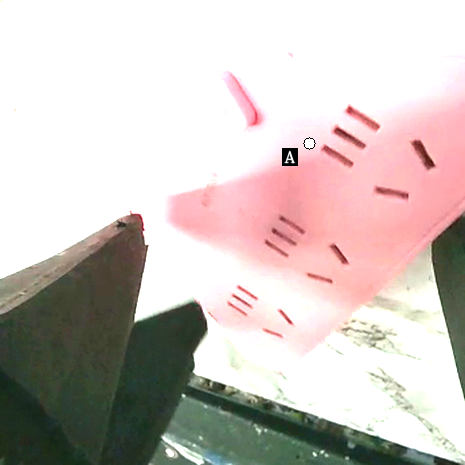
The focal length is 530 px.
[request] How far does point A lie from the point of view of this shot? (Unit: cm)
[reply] 11.1 centimetres
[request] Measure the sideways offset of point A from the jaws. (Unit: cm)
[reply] right by 0.5 centimetres
